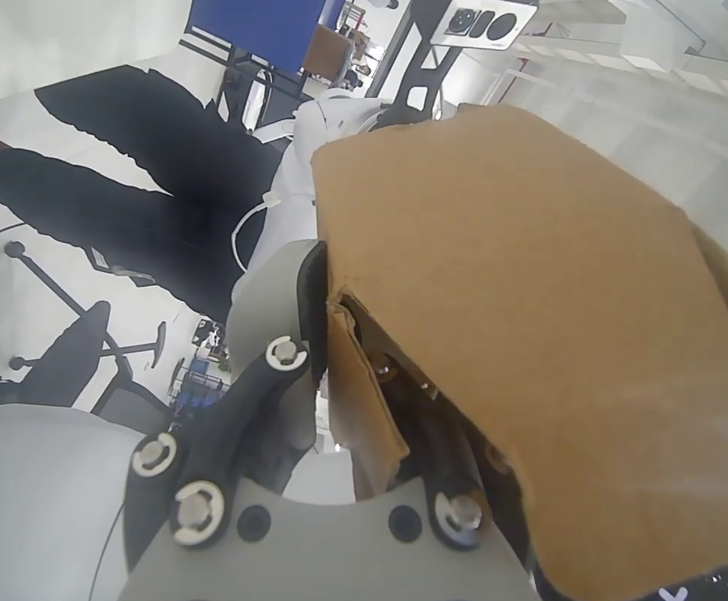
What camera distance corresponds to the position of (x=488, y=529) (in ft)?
0.20

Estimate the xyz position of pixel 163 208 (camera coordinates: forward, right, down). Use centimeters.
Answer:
(68.3, -40.8, -18.7)

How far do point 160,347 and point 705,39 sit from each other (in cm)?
726.4

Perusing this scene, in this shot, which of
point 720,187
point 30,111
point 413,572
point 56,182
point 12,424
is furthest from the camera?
point 720,187

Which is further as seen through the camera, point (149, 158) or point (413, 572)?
point (149, 158)

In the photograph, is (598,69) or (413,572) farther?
(598,69)

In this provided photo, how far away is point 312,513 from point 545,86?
7724mm

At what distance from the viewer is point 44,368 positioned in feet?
3.36

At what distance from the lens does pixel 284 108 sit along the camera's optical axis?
3152mm

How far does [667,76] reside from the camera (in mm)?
5031

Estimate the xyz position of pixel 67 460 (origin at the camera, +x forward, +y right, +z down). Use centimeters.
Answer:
(32.0, -28.5, 15.6)

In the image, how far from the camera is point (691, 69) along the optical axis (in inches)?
183.16

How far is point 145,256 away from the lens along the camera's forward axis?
0.68 meters

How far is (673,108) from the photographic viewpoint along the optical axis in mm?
4939

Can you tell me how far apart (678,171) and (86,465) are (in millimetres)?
6648

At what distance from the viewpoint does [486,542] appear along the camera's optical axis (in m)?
0.06

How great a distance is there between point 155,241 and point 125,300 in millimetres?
2269

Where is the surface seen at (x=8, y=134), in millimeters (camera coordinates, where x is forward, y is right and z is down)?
(937, -1104, -512)

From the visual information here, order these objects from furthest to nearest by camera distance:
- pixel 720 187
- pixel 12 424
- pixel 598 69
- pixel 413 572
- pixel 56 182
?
pixel 598 69 > pixel 720 187 > pixel 56 182 > pixel 12 424 > pixel 413 572

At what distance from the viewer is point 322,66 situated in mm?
651

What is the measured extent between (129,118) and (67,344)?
2.835 ft

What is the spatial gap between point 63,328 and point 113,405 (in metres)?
0.67

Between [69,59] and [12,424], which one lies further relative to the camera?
[12,424]
